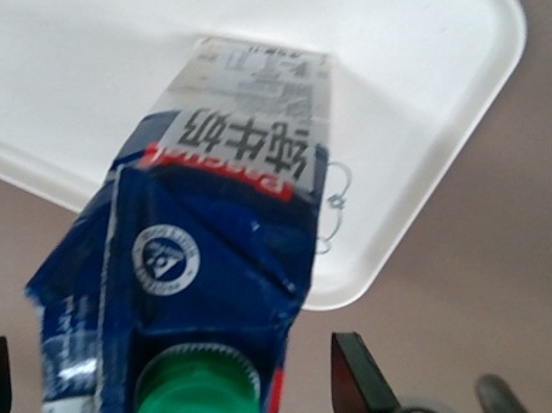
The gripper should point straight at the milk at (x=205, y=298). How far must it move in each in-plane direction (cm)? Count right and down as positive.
(1.0, -2.6)
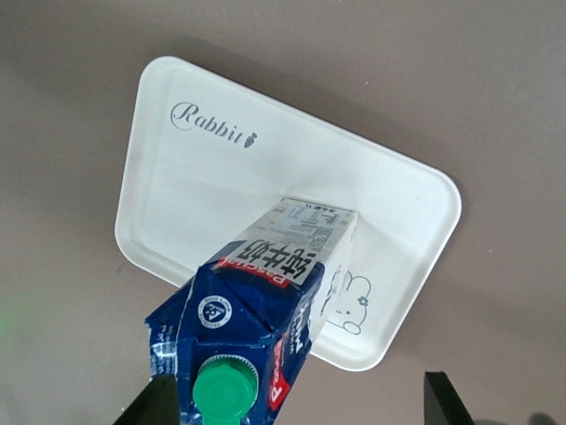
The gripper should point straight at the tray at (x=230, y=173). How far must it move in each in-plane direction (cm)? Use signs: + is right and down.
(-7.9, -8.3)
